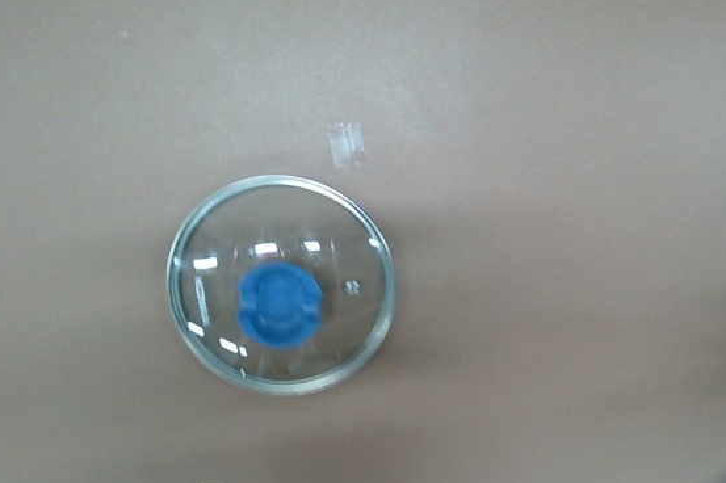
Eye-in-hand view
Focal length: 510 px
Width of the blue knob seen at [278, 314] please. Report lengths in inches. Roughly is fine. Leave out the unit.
2
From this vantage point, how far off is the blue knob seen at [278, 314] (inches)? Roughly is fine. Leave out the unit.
15
